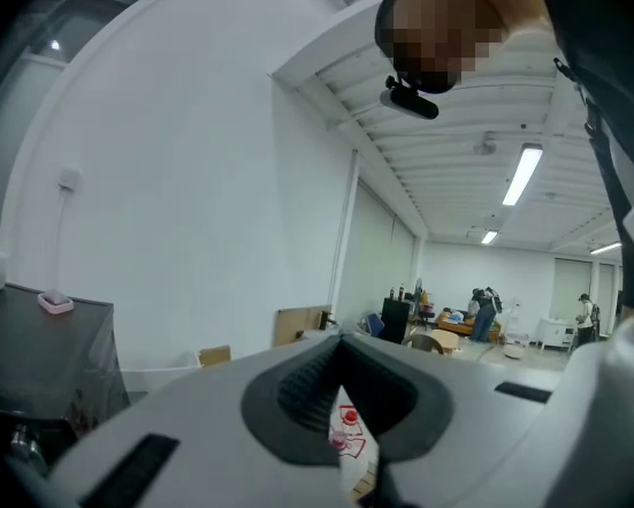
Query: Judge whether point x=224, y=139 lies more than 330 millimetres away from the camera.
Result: Yes
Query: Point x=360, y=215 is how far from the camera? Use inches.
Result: Approximately 81.2 inches.
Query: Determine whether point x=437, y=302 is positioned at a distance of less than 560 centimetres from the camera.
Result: Yes
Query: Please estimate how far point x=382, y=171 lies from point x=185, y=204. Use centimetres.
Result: That's roughly 203.8 centimetres.
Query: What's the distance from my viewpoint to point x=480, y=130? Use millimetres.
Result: It's about 913 millimetres away.
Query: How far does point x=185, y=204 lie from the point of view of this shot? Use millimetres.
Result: Roughly 720 millimetres from the viewpoint.
